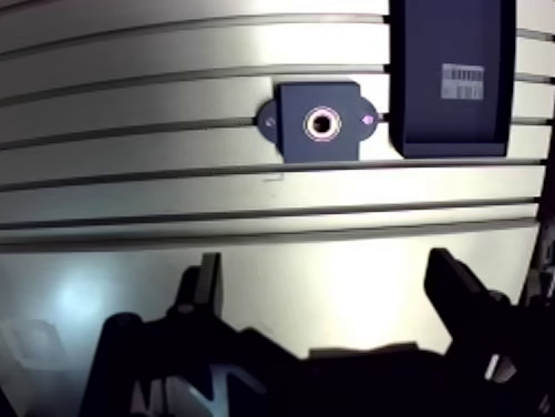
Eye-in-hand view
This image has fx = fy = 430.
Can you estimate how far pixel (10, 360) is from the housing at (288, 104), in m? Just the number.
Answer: 0.541
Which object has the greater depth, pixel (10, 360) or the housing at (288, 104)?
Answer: pixel (10, 360)
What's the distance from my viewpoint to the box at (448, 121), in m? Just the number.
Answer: 0.414
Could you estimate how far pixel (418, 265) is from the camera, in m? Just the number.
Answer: 0.481
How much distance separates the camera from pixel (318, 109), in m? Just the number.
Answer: 0.386
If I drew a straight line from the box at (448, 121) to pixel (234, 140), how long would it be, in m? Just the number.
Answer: 0.223
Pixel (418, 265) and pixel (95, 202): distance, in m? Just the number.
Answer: 0.375
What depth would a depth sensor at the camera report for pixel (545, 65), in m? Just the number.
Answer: 0.396
